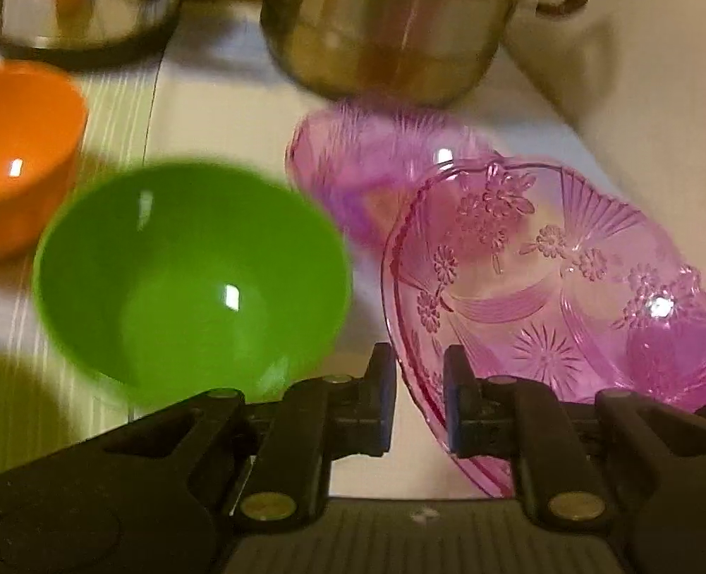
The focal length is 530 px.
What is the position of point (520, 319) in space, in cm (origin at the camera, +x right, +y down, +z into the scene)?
(7.4, 1.5, 22.7)

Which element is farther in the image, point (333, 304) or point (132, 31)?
point (132, 31)

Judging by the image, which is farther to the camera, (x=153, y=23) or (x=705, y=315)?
(x=153, y=23)

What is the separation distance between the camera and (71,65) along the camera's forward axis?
0.429 m

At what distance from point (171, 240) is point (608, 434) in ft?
0.843

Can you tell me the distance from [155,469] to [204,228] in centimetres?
23.4

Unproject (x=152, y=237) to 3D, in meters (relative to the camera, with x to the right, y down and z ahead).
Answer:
(-0.114, -0.025, 0.281)

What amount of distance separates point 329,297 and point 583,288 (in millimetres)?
121

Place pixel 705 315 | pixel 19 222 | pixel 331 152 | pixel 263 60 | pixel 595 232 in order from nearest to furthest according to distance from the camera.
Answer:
pixel 705 315 < pixel 595 232 < pixel 19 222 < pixel 331 152 < pixel 263 60

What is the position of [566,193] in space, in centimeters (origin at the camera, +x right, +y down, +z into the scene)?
(10.6, -4.5, 24.2)

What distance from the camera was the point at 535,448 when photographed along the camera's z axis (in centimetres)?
7.5

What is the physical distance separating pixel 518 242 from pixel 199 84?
0.366m

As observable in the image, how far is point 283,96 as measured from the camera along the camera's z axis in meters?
0.481

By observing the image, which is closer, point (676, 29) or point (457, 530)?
point (457, 530)

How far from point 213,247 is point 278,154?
0.519 feet

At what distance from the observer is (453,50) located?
446 mm

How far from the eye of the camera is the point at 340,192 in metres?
0.394

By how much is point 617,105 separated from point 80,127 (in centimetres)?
53.4

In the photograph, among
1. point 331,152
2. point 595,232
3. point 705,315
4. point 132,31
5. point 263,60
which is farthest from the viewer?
point 263,60

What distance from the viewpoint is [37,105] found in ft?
1.047

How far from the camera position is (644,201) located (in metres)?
0.491

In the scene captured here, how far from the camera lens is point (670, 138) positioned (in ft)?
1.469

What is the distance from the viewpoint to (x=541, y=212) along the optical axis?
0.790 feet
